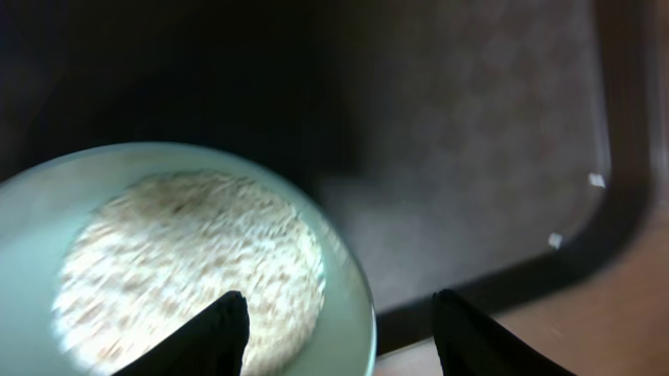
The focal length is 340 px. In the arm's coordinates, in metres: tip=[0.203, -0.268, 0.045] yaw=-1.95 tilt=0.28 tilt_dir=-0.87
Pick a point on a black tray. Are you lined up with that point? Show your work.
Black tray: at (444, 146)
Spot straight below the gripper: (322, 258)
Gap right in the picture ~ 0.049 m
Gap up in the picture ~ 0.042 m
Picture right, in the arm's axes = (cos(yaw), sin(yaw)) = (cos(-1.95), sin(-1.95)) = (-0.370, -0.929)
Picture up, in the arm's axes = (-sin(yaw), cos(yaw)) = (0.929, -0.370)
Move = gap right * picture right + gap up * picture up = 0.049 * (-0.370, -0.929) + 0.042 * (0.929, -0.370) = (0.021, -0.061) m
Goal = tip + move = (0.203, -0.268) + (0.021, -0.061) = (0.224, -0.329) m
Distance to move = sqrt(0.021**2 + (-0.061)**2) = 0.065 m
Lined up (within 0.02 m)? 0.065 >= 0.02, so no
